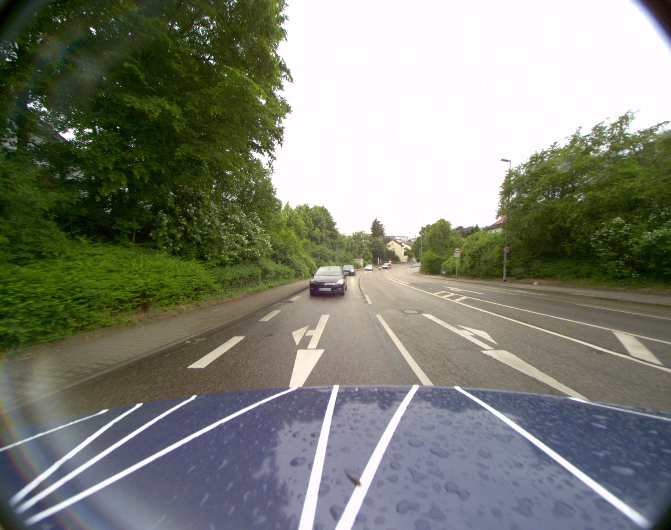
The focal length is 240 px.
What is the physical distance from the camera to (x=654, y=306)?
30.0 ft

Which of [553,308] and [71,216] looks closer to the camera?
[71,216]

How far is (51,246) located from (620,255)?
22583mm

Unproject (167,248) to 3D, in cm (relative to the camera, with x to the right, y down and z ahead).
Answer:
(-646, -74, 897)

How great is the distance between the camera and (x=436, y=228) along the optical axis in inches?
1802

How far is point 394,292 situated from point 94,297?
11.7 metres

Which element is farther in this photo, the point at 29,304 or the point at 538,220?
the point at 538,220

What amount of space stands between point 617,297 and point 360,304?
1196 cm

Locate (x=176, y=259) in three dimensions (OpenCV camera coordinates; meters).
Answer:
(-6.38, -0.30, 9.41)

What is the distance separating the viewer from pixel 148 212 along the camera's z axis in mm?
9255

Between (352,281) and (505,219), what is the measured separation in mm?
13588

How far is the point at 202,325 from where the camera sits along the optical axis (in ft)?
20.4

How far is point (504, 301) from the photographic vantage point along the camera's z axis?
32.6 feet

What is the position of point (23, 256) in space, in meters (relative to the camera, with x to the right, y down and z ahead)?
(-6.21, -0.21, 4.67)

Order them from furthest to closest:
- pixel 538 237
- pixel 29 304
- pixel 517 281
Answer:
1. pixel 517 281
2. pixel 538 237
3. pixel 29 304

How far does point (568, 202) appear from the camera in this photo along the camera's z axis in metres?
14.1

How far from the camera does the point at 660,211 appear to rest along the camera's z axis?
443 inches

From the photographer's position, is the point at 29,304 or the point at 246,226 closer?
the point at 29,304

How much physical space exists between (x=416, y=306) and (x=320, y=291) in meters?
4.22

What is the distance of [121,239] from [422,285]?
1718 cm

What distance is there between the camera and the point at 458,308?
28.0 ft

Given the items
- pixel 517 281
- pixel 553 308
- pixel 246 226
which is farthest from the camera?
pixel 517 281

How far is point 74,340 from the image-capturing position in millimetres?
4626
